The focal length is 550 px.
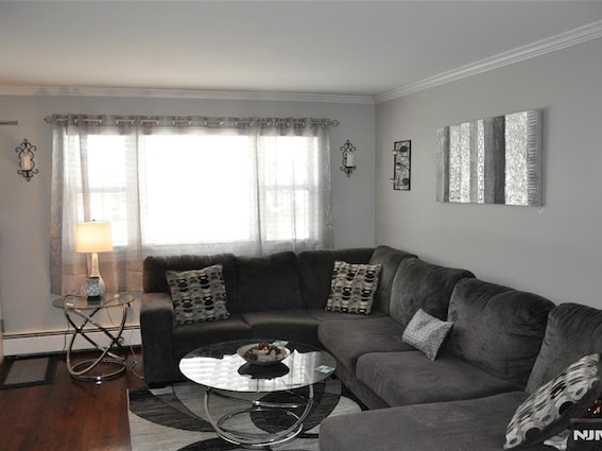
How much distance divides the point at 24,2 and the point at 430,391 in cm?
281

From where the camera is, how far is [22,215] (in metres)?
4.96

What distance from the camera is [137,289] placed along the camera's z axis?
5.18m

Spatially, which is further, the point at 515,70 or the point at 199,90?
the point at 199,90

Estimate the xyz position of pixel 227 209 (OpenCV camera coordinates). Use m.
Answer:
(-0.72, -0.16, 5.39)

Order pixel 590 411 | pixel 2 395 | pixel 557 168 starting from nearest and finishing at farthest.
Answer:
pixel 590 411
pixel 557 168
pixel 2 395

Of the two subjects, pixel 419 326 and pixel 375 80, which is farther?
pixel 375 80

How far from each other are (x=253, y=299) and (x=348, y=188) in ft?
5.56

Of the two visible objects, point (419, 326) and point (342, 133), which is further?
point (342, 133)

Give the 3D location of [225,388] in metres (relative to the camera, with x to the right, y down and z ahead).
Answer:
(-0.43, 0.93, 3.12)

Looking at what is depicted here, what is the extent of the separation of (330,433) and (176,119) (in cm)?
352

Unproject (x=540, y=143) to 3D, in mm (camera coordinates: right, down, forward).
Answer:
(1531, -522, 3498)

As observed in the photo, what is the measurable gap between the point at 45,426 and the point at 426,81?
393cm

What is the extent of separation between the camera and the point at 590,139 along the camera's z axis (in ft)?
10.2

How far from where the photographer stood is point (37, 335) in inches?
199

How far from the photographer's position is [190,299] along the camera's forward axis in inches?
179

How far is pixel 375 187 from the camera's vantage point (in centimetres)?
593

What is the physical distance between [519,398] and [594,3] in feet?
6.54

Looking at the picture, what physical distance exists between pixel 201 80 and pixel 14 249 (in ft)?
7.57

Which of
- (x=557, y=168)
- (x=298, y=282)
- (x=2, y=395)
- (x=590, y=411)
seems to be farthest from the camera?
(x=298, y=282)

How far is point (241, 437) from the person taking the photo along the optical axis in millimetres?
3352

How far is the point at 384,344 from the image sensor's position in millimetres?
3821

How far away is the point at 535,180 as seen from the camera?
352 cm
